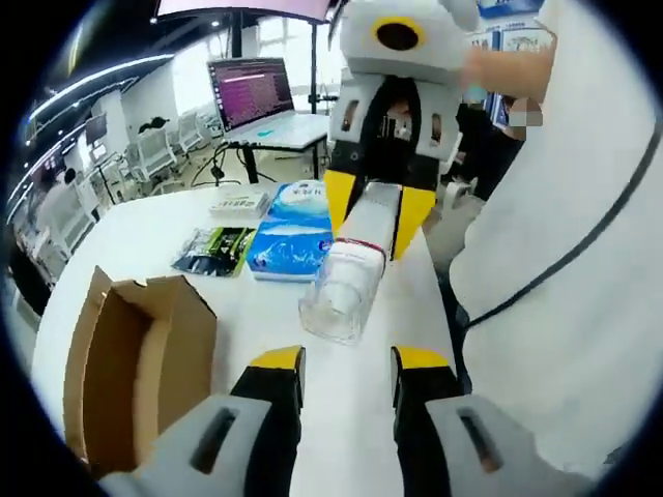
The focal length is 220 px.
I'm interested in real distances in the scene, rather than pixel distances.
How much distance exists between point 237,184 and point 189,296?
414 mm

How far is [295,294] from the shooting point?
283 millimetres

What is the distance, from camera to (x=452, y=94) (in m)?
0.107

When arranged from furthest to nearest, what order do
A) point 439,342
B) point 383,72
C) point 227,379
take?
1. point 439,342
2. point 227,379
3. point 383,72

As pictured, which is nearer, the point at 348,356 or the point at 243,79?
the point at 348,356

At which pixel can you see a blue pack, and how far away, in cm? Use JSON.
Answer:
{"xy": [294, 233], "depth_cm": 28.7}

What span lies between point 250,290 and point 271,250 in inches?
2.76

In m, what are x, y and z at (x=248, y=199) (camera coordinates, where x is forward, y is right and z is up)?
(0.404, -0.196, 0.107)

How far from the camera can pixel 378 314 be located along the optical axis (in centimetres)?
26.5

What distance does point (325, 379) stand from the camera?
0.205m

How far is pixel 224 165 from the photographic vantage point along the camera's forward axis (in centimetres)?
259.3

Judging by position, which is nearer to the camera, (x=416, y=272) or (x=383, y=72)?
(x=383, y=72)

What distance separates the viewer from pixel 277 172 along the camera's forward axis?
88.60 inches

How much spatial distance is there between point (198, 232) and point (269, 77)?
560 mm

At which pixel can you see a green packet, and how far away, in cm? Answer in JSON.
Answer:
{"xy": [211, 249], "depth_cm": 33.5}

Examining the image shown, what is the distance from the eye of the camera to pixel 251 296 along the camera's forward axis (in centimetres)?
27.7

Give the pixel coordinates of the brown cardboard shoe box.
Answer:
(124, 362)

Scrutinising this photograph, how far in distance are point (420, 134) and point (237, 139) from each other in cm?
51.7

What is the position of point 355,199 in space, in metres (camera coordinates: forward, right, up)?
(0.143, 0.008, 0.035)

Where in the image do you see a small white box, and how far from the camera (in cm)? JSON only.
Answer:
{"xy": [240, 204], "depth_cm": 39.2}

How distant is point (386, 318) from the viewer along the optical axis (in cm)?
26.1

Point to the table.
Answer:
(145,233)
